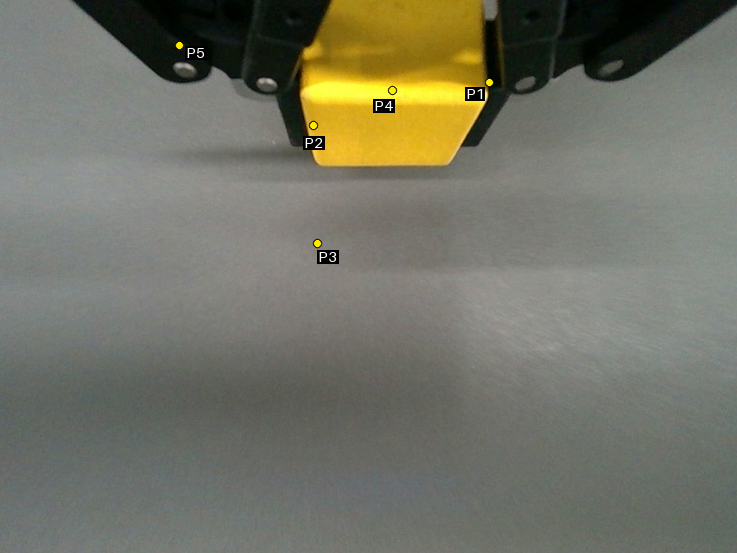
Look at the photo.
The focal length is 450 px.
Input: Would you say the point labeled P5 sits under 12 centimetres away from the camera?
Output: Yep
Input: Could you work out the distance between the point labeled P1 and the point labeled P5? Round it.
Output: Straight line: 8 centimetres.
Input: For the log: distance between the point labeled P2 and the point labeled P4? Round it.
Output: My estimate is 3 centimetres.
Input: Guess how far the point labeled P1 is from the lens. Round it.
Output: Maybe 12 centimetres.
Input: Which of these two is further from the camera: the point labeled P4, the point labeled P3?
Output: the point labeled P3
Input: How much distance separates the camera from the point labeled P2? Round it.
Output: The camera is 13 centimetres from the point labeled P2.
